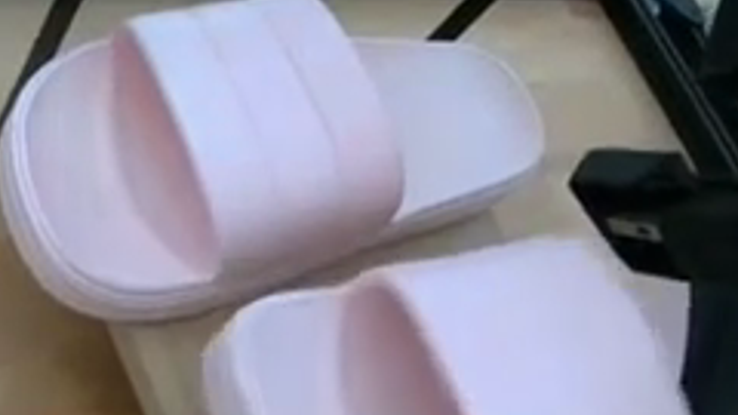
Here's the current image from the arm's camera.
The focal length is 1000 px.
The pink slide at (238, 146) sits 0.307 meters from the camera.
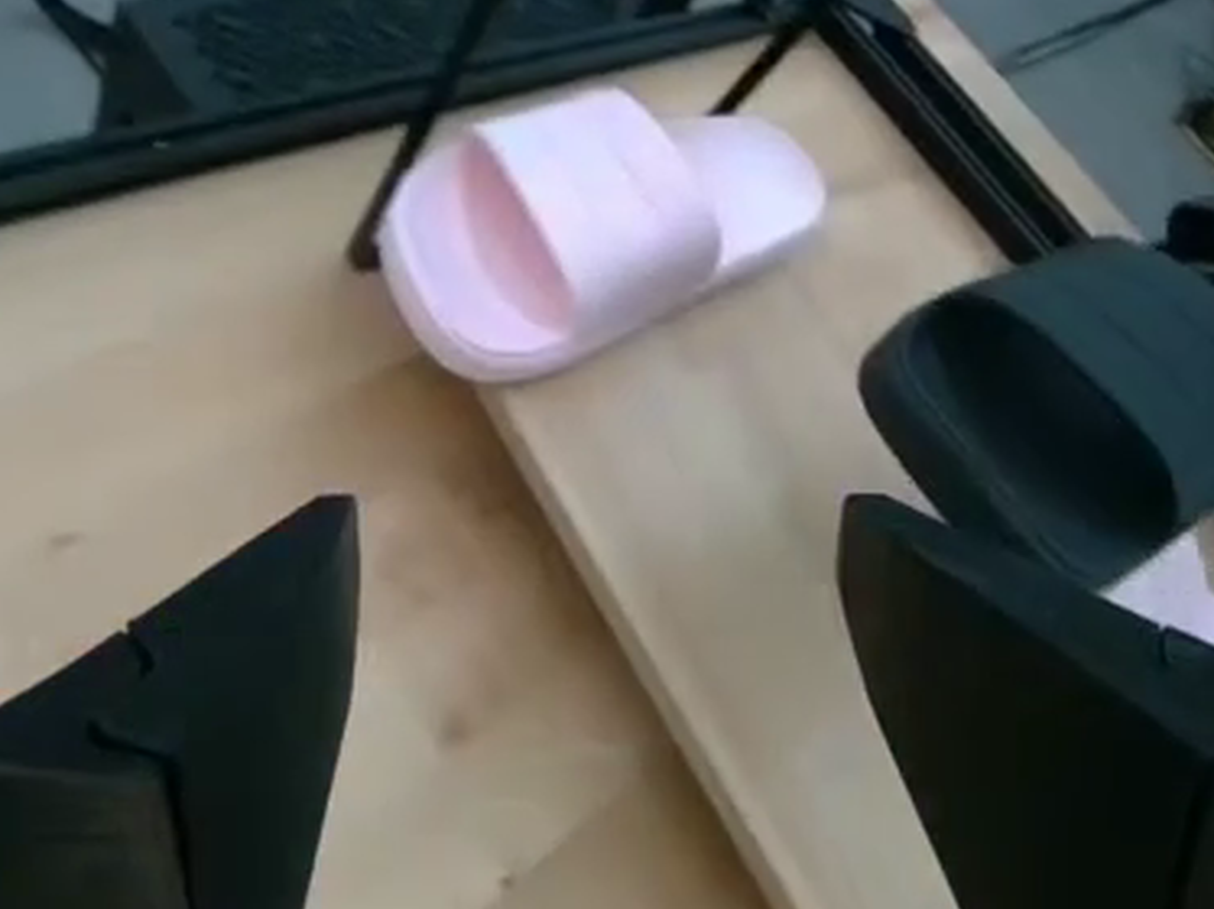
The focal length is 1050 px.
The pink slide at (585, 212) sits 0.384 meters from the camera.
